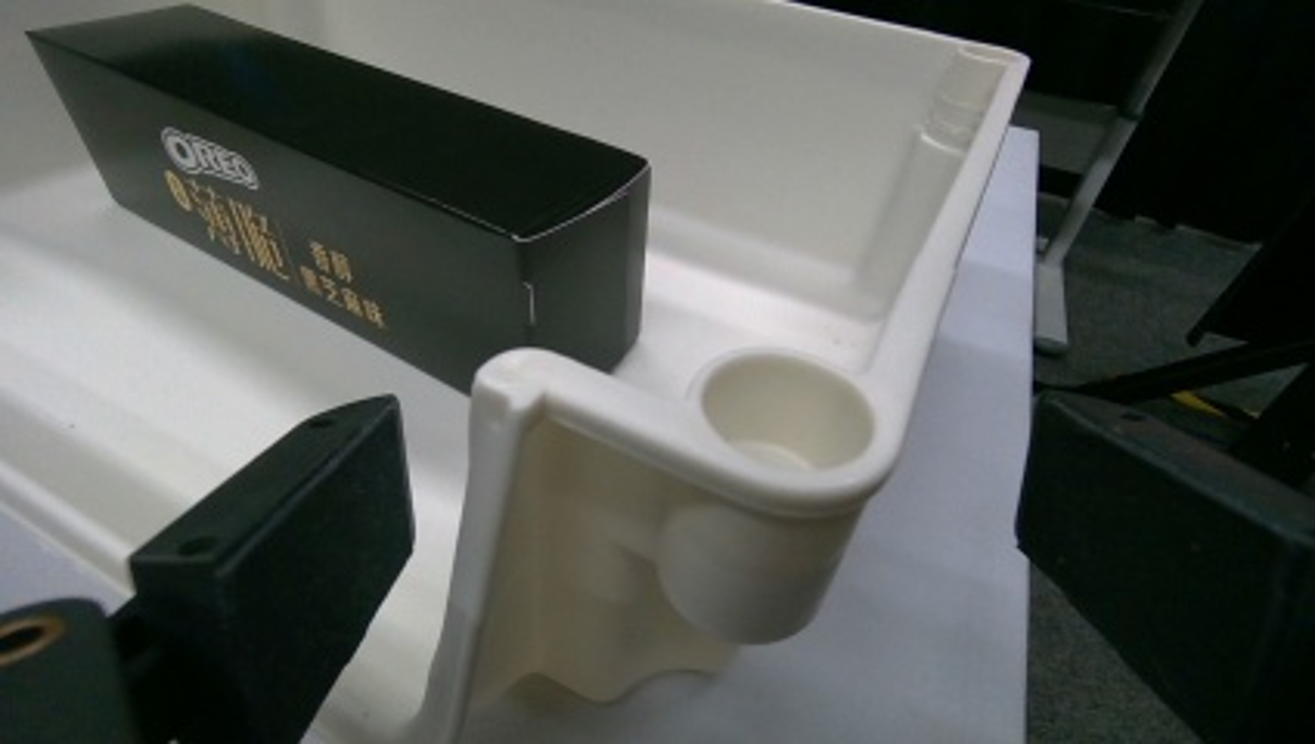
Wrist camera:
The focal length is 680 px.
(1) Could a parallel gripper set to 0.04 m close around the box?
Solution: Nope
